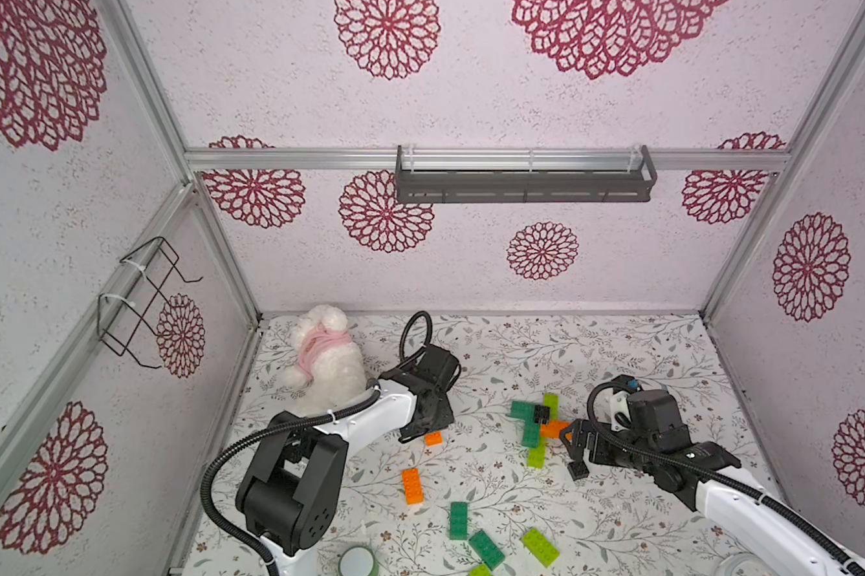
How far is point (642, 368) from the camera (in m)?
1.131
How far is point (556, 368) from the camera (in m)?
1.131
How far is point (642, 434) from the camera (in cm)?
67.4
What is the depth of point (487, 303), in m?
1.269
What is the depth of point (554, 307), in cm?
128.0
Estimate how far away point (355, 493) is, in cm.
92.9
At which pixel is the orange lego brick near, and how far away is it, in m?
(411, 478), 0.937 m
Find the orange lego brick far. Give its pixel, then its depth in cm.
(552, 430), 97.7 cm
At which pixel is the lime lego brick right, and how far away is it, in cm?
(551, 401), 103.5 cm
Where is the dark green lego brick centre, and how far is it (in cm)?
(525, 411), 101.1 cm
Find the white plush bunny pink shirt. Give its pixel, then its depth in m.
(327, 371), 1.033 m
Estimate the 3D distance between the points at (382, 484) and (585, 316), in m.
0.666
